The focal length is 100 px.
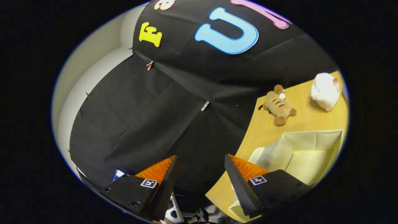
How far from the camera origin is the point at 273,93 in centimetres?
43.4

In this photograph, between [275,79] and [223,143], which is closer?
[275,79]

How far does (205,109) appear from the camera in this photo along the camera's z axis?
2.917 ft

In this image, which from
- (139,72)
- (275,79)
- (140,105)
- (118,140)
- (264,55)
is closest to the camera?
(264,55)

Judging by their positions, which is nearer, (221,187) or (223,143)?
(221,187)

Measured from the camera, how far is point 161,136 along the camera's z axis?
70.7 centimetres

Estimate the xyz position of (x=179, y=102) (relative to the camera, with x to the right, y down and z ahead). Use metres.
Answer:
(-0.188, -0.131, 0.837)

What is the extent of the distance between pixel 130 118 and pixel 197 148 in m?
0.603

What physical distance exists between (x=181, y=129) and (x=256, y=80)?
2.225 feet

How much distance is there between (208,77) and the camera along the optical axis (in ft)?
2.507

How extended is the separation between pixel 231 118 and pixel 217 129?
0.182 metres

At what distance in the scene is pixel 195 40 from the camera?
476 millimetres

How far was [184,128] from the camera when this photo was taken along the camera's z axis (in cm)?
78.0

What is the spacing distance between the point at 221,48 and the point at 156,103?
2.174 ft

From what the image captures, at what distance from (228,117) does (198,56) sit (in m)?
0.641

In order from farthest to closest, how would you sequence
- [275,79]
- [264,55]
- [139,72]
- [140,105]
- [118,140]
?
[139,72]
[140,105]
[118,140]
[275,79]
[264,55]

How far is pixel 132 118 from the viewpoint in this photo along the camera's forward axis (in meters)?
0.672

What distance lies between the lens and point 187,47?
553 millimetres

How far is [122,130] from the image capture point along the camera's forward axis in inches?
24.01

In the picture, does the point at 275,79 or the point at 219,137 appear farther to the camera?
the point at 219,137

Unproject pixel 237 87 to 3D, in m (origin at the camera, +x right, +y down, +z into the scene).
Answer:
(0.272, -0.248, 0.723)

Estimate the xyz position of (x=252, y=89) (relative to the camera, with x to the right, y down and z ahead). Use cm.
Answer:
(37.7, -22.3, 65.5)

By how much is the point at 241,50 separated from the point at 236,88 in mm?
366
